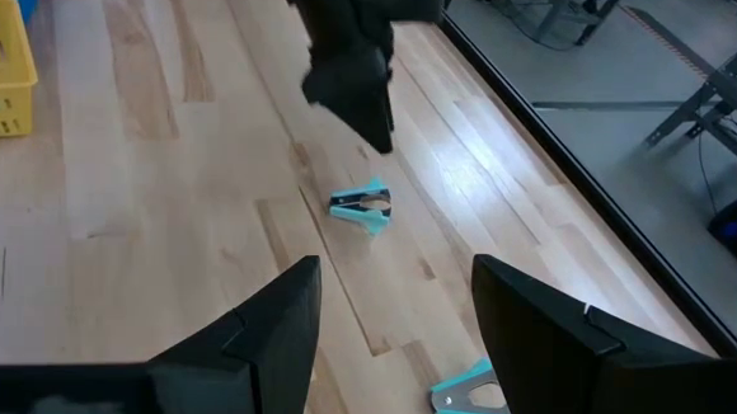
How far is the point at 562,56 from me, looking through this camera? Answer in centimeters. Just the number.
314.5
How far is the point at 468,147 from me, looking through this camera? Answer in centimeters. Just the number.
51.0
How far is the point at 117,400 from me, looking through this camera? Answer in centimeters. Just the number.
3.4
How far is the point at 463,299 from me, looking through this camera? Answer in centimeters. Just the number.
36.3
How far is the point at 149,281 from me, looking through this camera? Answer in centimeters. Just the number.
28.4
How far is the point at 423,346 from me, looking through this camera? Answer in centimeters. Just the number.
32.2
